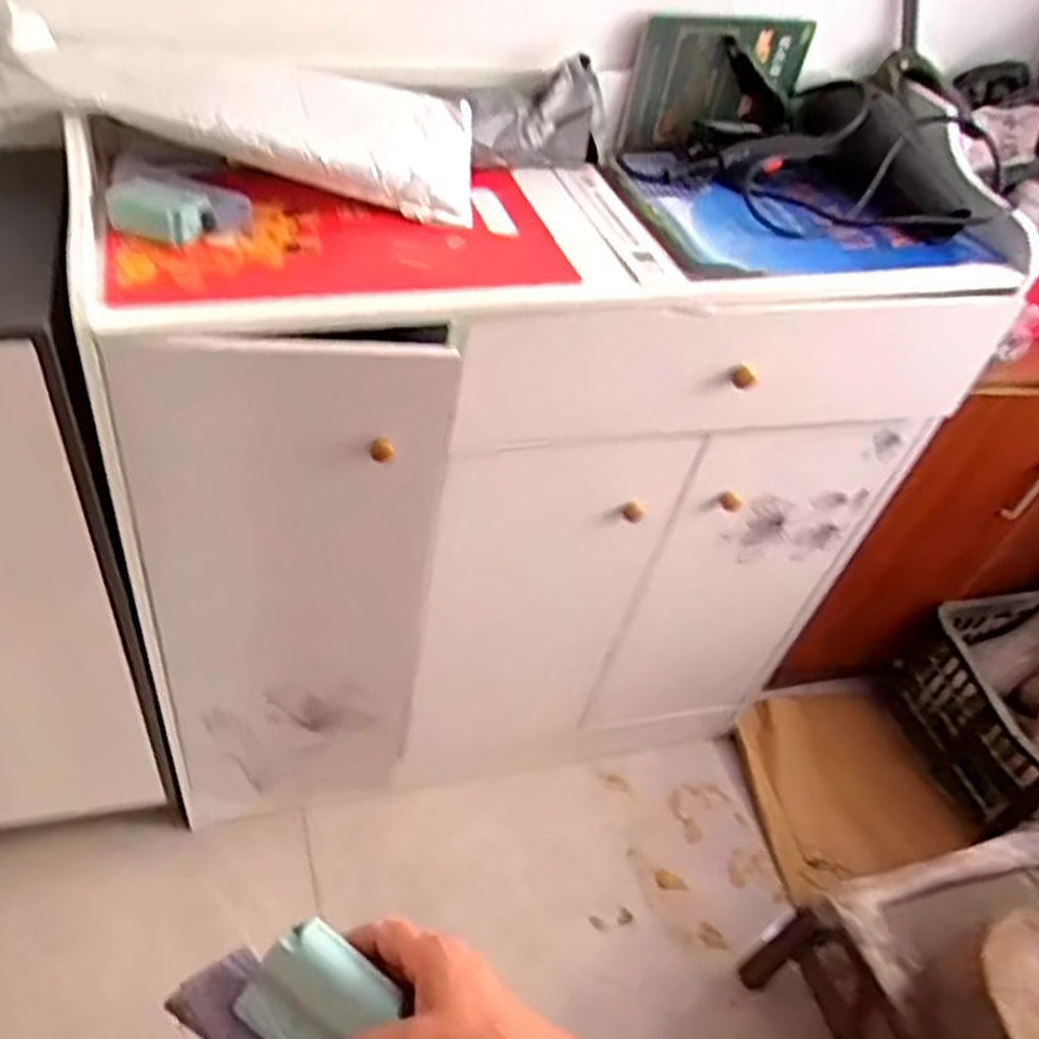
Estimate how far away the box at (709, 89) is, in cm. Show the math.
Opposite edges: (619, 151), (814, 23)
True size: about 26.8 cm
Size in the image = sqrt((814 - 619)^2 + (151 - 23)^2) = 233 px
Focal length: about 870 px
Distance from the camera = focal length * true size / size in the image = 870 * 26.8 / 233 = 100.1 cm
